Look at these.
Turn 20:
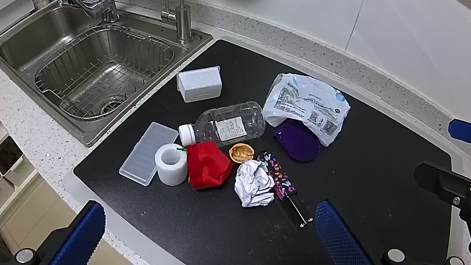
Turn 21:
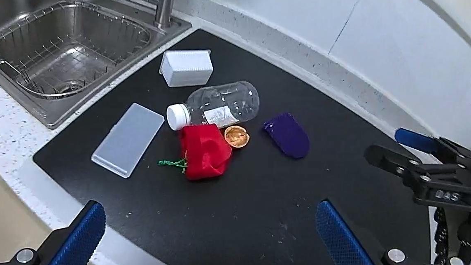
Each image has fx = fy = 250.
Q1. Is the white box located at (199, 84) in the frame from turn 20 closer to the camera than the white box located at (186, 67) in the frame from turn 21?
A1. no

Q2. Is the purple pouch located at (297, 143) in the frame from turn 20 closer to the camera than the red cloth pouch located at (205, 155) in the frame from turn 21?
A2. no

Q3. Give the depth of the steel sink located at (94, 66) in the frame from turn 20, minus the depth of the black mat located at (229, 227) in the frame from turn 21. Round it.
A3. 42 centimetres

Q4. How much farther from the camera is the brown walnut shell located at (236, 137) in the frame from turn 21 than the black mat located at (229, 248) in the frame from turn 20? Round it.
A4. 5 centimetres

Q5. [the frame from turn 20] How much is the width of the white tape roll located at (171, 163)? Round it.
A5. 4 centimetres

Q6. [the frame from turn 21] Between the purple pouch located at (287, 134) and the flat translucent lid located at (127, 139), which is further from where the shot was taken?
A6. the purple pouch

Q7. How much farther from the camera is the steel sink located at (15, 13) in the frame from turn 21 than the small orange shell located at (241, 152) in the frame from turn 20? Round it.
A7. 26 centimetres

